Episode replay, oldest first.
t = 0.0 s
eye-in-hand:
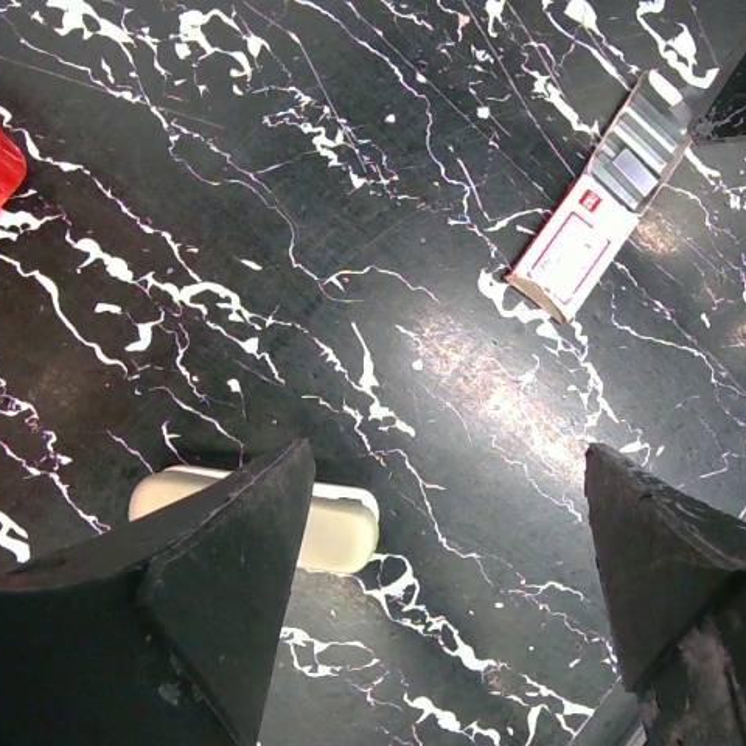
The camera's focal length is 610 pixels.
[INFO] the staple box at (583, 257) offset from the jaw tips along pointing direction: 168 millimeters
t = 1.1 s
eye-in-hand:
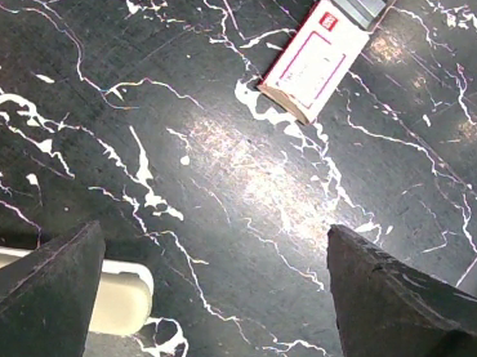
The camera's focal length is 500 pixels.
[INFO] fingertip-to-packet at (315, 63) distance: 190 millimeters
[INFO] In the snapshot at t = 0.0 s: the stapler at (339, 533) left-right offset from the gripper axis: Left: 45 millimeters
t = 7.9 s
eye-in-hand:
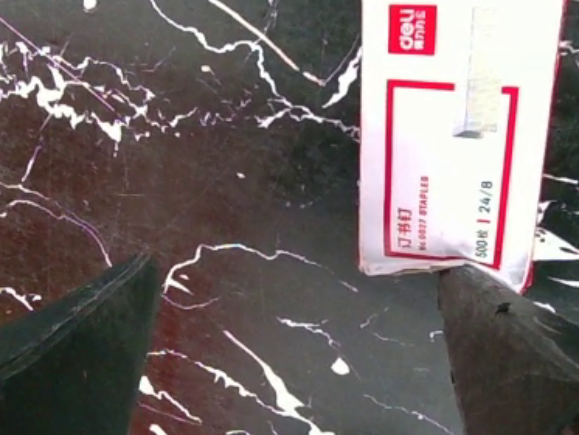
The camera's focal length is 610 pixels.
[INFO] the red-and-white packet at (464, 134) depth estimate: 119 millimeters
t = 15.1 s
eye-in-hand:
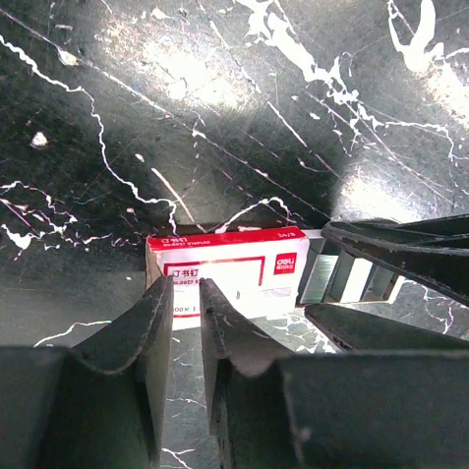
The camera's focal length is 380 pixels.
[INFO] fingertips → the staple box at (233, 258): 23 millimeters
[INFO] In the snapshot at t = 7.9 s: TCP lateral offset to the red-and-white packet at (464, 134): Right: 34 millimeters
